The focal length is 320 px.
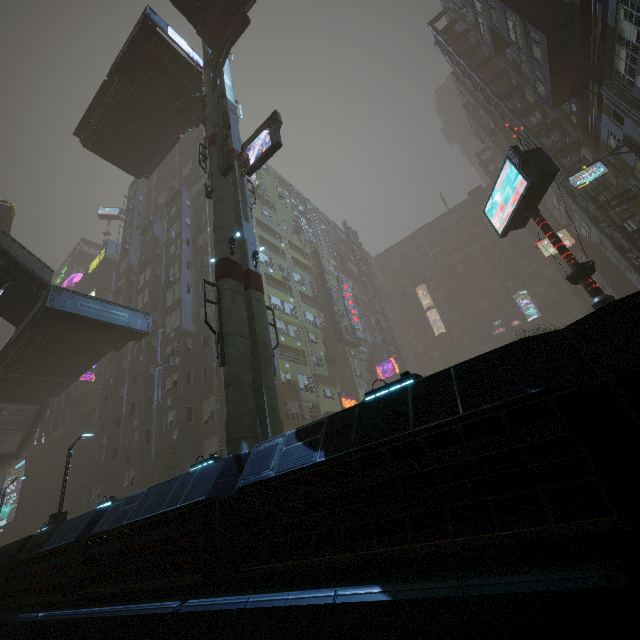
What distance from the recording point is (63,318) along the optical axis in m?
19.4

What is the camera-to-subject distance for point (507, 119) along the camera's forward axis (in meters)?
31.0

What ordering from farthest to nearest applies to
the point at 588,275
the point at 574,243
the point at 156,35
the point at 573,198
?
the point at 574,243 → the point at 573,198 → the point at 156,35 → the point at 588,275

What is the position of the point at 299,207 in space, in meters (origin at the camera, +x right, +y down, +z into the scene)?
(-3.53, -19.35, 55.03)

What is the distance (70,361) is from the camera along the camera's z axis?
24.8 meters

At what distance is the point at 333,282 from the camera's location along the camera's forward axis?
47250 mm

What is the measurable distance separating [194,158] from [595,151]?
1638 inches

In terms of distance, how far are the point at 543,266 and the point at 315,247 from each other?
40036 millimetres

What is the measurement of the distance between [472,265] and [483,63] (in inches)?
1477

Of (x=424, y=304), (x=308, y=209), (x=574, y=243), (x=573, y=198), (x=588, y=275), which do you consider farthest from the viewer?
(x=424, y=304)

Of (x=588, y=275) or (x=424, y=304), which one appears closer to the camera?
(x=588, y=275)

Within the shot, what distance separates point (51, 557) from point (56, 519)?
8.08 m

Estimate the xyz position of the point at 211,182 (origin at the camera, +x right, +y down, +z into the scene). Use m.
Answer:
(-5.24, -6.64, 15.45)

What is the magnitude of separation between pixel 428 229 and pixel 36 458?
7973 centimetres

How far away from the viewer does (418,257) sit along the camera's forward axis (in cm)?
7194

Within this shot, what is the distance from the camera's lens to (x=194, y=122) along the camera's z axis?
2470cm

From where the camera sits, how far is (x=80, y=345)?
23.2 metres

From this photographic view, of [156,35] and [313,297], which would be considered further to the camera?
[313,297]

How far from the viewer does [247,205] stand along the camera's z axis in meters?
16.6

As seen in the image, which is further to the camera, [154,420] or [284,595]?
[154,420]

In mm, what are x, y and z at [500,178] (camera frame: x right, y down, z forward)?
(8355, -6550, 14812)

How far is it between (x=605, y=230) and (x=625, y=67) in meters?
10.5

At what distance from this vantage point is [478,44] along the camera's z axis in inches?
1325
